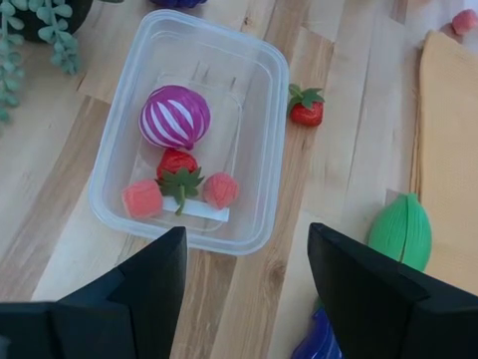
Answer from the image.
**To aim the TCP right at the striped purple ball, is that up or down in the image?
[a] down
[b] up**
b

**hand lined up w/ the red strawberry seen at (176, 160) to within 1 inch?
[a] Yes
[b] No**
b

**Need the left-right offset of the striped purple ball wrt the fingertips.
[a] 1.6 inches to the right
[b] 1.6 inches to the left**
b

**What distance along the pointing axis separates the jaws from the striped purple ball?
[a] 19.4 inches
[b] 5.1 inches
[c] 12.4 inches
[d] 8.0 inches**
b

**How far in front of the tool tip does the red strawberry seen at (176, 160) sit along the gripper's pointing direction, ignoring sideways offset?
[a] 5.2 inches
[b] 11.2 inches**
a

